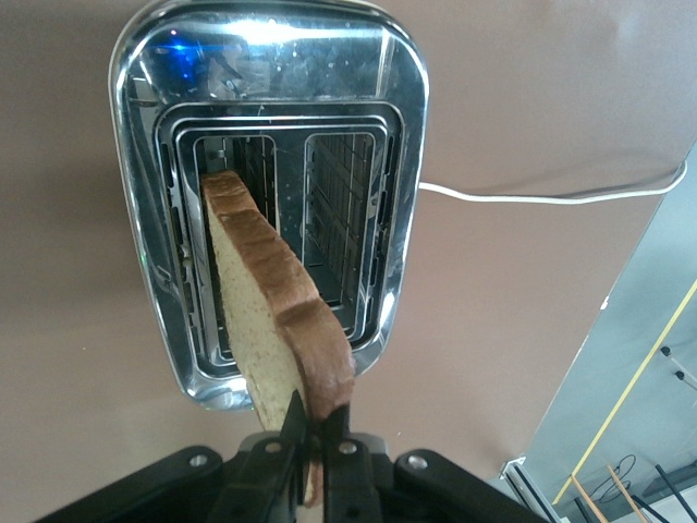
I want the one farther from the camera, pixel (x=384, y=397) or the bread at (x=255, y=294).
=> Pixel (x=384, y=397)
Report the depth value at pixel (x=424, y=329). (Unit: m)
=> ~0.600 metres
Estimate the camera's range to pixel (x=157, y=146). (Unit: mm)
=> ~185 millimetres
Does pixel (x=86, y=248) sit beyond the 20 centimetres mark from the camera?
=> Yes
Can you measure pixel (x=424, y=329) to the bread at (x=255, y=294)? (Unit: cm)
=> ~47.0 centimetres
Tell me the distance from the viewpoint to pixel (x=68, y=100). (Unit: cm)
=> ~31.5 centimetres
